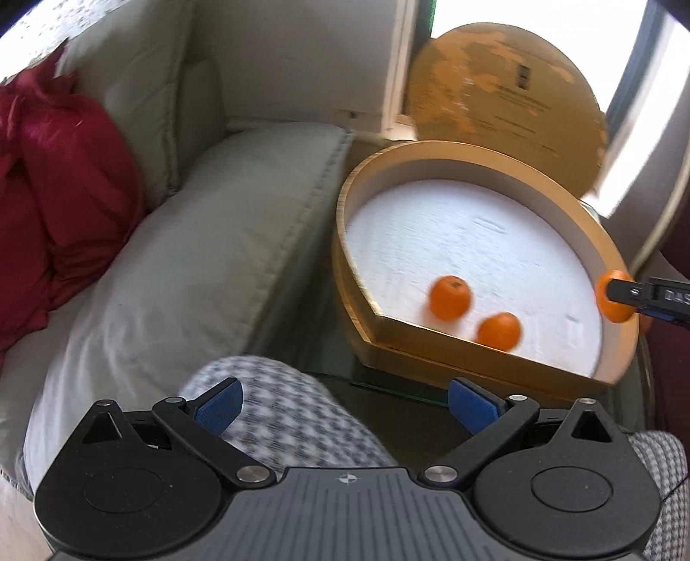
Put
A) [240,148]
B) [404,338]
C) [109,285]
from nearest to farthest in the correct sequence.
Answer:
[404,338] → [109,285] → [240,148]

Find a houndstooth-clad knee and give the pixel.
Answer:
(280,414)

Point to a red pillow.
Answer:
(56, 206)

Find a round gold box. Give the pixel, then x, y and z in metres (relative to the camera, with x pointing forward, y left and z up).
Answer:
(483, 358), at (0.234, -0.104, -0.043)

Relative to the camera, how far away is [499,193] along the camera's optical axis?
43.2 centimetres

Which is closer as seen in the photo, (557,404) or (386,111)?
(557,404)

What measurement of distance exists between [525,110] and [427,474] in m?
0.55

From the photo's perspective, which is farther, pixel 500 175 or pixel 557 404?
pixel 500 175

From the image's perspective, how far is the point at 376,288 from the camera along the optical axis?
331 millimetres

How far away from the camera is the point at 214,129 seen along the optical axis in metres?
0.56

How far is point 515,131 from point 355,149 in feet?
0.97

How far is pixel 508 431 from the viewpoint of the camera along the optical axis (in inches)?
2.95

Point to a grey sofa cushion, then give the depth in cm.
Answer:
[193,259], 34.0 cm

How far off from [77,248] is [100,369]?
0.865 ft

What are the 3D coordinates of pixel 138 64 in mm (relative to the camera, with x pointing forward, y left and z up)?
(318, 332, 378)

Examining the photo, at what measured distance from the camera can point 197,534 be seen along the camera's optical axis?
4.0cm

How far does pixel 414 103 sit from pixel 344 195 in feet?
0.85

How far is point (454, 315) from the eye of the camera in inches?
11.68

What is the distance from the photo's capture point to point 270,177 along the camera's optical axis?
16.10 inches

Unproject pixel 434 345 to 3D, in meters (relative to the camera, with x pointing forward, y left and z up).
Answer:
(0.240, -0.065, -0.032)

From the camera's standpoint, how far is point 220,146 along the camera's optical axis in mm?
496
